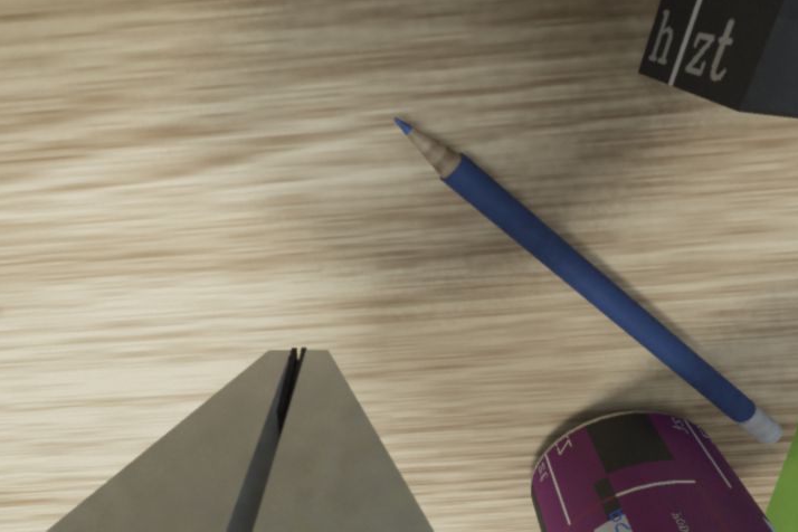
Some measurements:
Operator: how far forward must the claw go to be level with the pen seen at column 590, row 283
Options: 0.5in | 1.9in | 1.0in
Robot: 1.0in
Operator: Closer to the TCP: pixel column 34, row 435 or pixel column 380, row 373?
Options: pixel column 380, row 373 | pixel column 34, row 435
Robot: pixel column 380, row 373
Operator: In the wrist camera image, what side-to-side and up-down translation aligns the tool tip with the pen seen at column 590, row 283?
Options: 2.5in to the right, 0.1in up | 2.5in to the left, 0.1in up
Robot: 2.5in to the right, 0.1in up
